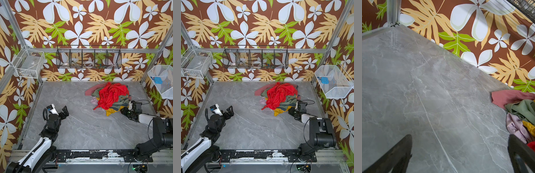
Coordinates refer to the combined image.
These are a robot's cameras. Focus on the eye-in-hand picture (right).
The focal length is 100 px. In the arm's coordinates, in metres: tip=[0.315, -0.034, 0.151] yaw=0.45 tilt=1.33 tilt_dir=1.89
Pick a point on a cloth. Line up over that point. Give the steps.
Cloth: pixel (508, 96)
Where the gripper would land: (422, 169)
Gap right in the picture ~ 0.315 m
Gap up in the picture ~ 0.257 m
Picture right, in the arm's axes = (cos(yaw), sin(yaw)) = (cos(0.45), sin(0.45)) = (0.900, 0.435)
Picture up, in the arm's axes = (-sin(yaw), cos(yaw)) = (-0.435, 0.900)
Move = gap right * picture right + gap up * picture up = 0.315 * (0.900, 0.435) + 0.257 * (-0.435, 0.900) = (0.172, 0.368) m
New position = tip + move = (0.315, -0.034) + (0.172, 0.368) = (0.487, 0.334) m
Length of the move = sqrt(0.172**2 + 0.368**2) = 0.406 m
Already lined up (within 0.02 m)? 0.406 >= 0.02, so no
